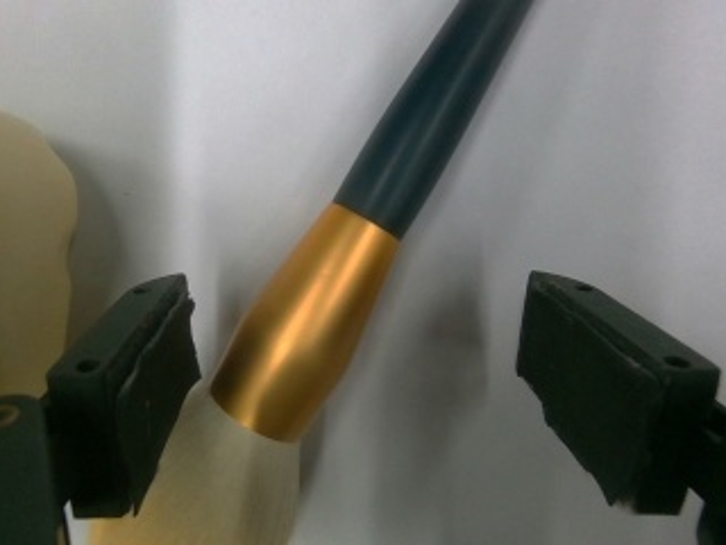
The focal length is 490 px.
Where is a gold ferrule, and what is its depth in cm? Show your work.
Position in the image: (296, 337)
Endpoints: (245, 425), (368, 221)
Apparent size = √((368 − 245)² + (425 − 221)²) = 238 px
Real size ≈ 4.6 cm
Depth = focal length × real size / apparent size = 490 × 4.6 / 238 = 9.5 cm
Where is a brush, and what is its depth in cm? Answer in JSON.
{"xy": [223, 493], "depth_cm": 8.6}
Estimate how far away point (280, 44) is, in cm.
11.4
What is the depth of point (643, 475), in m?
0.06
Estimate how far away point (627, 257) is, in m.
0.11
